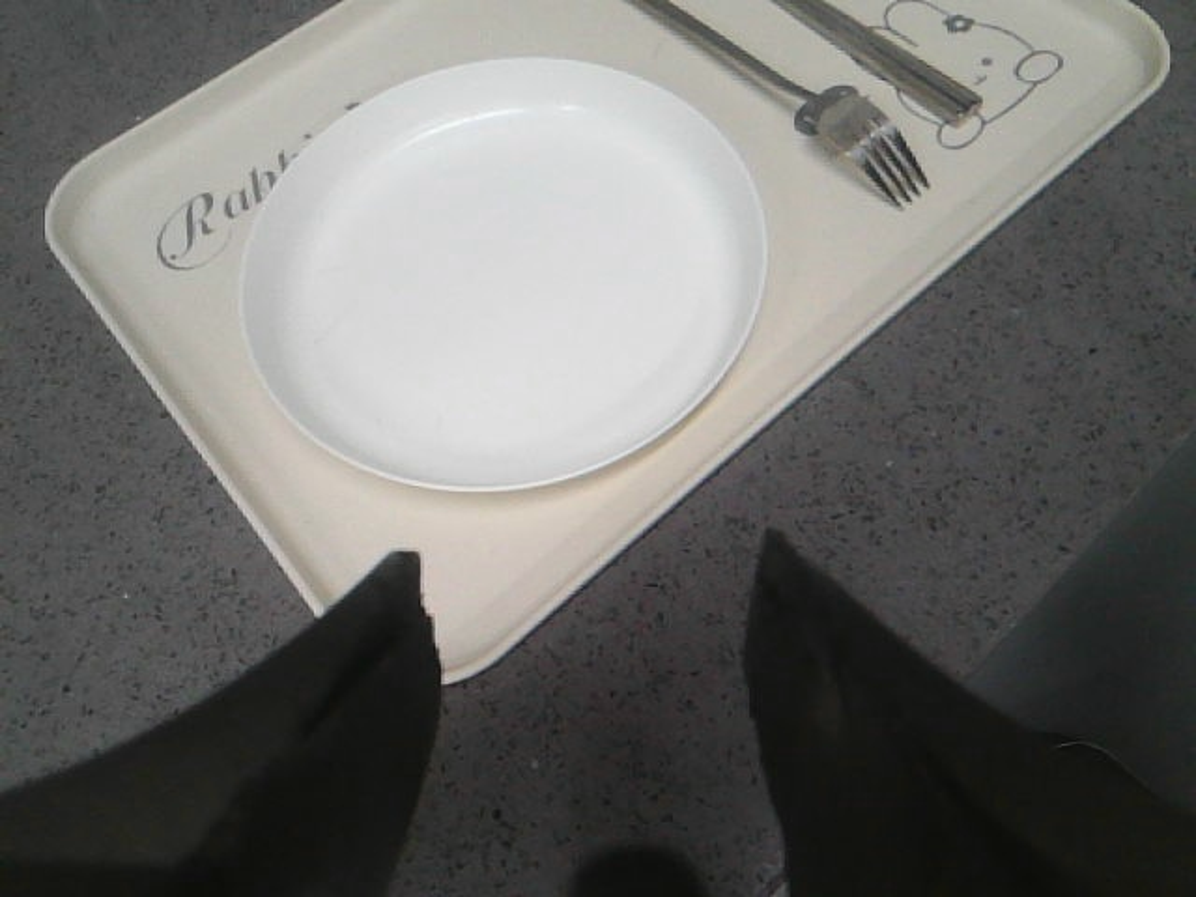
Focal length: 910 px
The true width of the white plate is 184 millimetres.
